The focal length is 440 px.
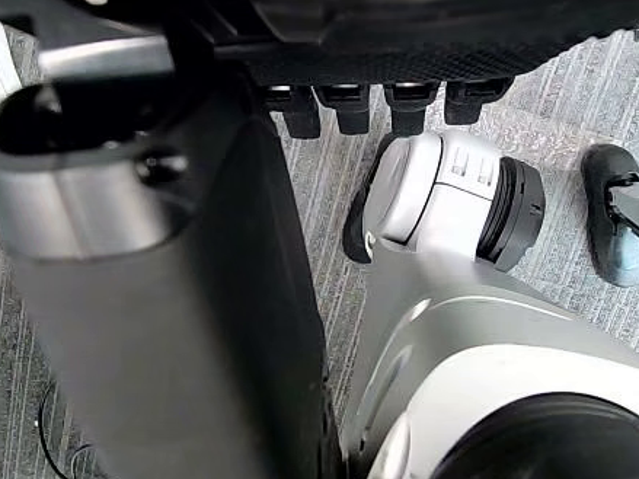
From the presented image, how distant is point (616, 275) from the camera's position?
577 millimetres

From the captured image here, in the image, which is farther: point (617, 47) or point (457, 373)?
point (617, 47)

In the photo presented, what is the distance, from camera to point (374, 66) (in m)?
0.07

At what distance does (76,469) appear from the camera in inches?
34.46

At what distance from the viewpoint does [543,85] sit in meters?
0.56

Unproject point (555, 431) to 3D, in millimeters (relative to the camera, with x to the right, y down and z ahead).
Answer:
(50, 41, 92)

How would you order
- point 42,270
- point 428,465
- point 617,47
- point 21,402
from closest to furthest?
point 42,270 → point 428,465 → point 617,47 → point 21,402

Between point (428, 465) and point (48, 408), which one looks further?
point (48, 408)

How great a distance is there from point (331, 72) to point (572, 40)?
0.04 meters

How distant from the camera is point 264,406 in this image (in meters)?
0.07

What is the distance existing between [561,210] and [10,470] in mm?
1059

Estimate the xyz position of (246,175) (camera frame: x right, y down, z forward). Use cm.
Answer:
(-1.0, -0.9, 6.1)

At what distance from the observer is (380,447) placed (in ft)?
0.38

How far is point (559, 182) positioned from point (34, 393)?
91.8cm

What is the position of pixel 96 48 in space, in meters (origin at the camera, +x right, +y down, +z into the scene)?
(-0.026, -0.022, 0.054)

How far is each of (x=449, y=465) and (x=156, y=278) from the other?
8.2cm

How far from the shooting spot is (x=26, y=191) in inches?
1.82

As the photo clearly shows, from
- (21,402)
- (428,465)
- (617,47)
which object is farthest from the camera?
(21,402)

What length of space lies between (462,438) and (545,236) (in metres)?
0.58

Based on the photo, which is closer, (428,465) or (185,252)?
(185,252)

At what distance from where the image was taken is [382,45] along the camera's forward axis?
0.06m

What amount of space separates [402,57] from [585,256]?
651 mm

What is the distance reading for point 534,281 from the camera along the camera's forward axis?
2.045 ft
